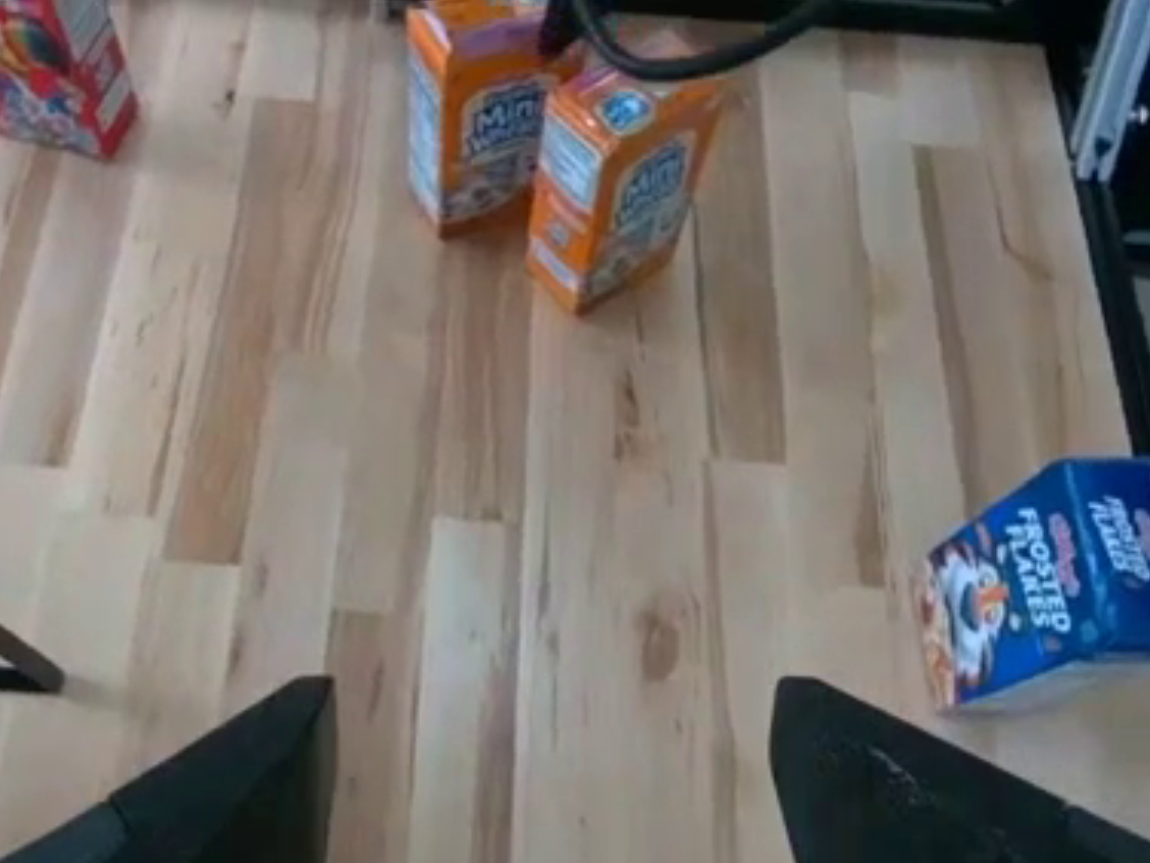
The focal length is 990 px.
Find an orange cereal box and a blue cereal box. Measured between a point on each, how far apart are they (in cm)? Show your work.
Orange cereal box: at (481, 74), depth ~ 44.5 cm
Blue cereal box: at (1059, 586), depth ~ 37.2 cm
Gap in the image plane ~ 31.5 cm
Depth gap = 44.5 - 37.2 = 7.3 cm
Distance = sqrt(gap in the image plane**2 + depth gap**2) = sqrt(31.5**2 + 7.3**2) = 32.3 cm
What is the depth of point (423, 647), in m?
0.459
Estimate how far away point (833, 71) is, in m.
0.604
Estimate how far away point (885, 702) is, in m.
0.459
